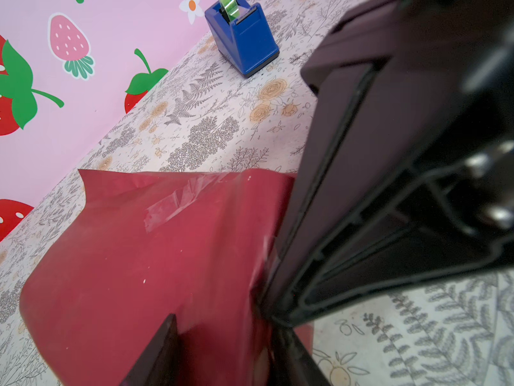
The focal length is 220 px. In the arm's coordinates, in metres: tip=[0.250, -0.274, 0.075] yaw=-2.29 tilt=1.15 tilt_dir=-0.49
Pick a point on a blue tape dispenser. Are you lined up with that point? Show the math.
Blue tape dispenser: at (241, 30)
Spot straight below the gripper: (224, 327)
Error right in the picture ≈ 0.019 m
Error up in the picture ≈ 0.335 m
Picture right, in the arm's axes = (cos(yaw), sin(yaw)) = (cos(-2.29), sin(-2.29)) = (-0.659, -0.752)
Picture up, in the arm's axes = (-sin(yaw), cos(yaw)) = (0.752, -0.659)
Move = error right * picture right + error up * picture up = 0.019 * (-0.659, -0.752) + 0.335 * (0.752, -0.659) = (0.239, -0.235) m
Target = tip + move = (0.250, -0.274) + (0.239, -0.235) = (0.489, -0.509) m
Length of the move = sqrt(0.239^2 + (-0.235)^2) = 0.335 m
Lined up (within 0.02 m)? 0.335 >= 0.02, so no
